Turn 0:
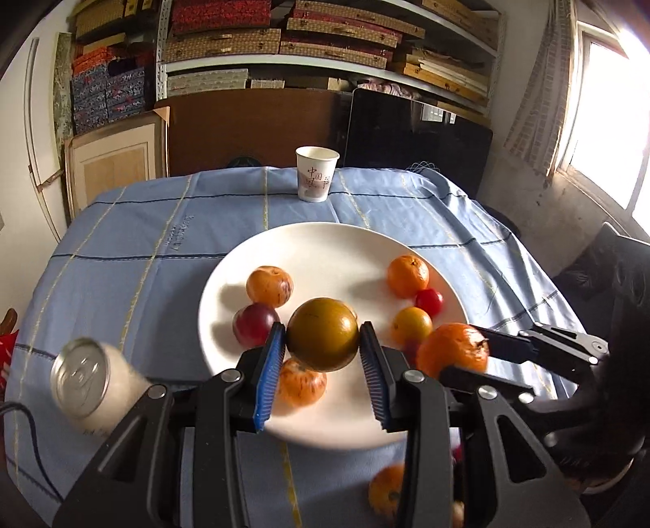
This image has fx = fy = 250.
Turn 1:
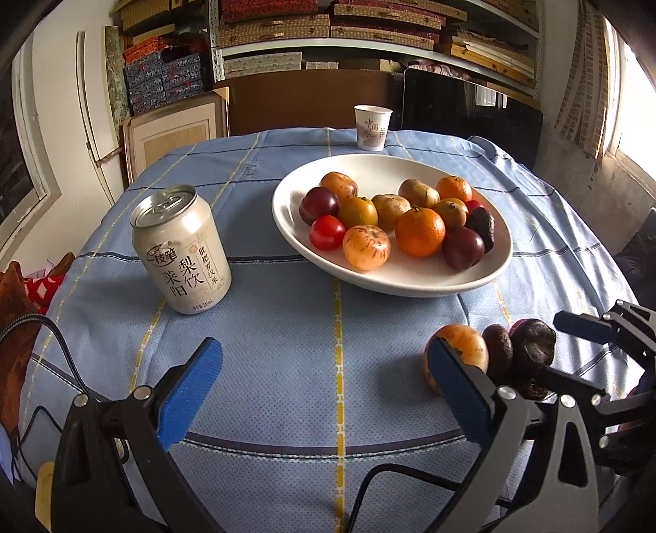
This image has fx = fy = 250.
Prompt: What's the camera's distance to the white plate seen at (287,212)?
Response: Its depth is about 24.3 cm.

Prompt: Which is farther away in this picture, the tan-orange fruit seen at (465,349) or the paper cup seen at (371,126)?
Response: I'd go with the paper cup.

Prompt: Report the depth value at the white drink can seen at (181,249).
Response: That's 14.4 cm.

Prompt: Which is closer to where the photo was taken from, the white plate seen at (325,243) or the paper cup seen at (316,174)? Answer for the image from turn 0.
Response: The white plate, I think.

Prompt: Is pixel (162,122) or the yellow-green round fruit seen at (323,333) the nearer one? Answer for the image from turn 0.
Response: The yellow-green round fruit seen at (323,333) is closest.

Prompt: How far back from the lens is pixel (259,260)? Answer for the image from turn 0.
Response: About 26.8 cm from the camera.

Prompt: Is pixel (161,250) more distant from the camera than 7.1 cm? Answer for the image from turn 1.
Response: yep

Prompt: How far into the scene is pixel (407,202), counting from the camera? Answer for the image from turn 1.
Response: About 23.9 cm.

